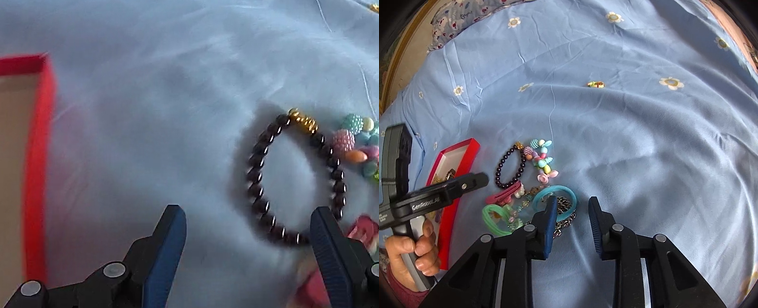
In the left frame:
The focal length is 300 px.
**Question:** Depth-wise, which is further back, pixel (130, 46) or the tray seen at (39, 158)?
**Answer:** pixel (130, 46)

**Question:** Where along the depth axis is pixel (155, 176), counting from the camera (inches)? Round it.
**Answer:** around 6 in

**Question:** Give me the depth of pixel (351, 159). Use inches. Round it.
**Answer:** around 6 in

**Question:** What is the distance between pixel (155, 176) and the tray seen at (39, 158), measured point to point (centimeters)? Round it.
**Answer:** around 6 cm

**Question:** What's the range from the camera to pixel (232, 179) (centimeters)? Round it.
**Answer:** around 15 cm

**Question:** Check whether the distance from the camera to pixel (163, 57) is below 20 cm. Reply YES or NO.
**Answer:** YES

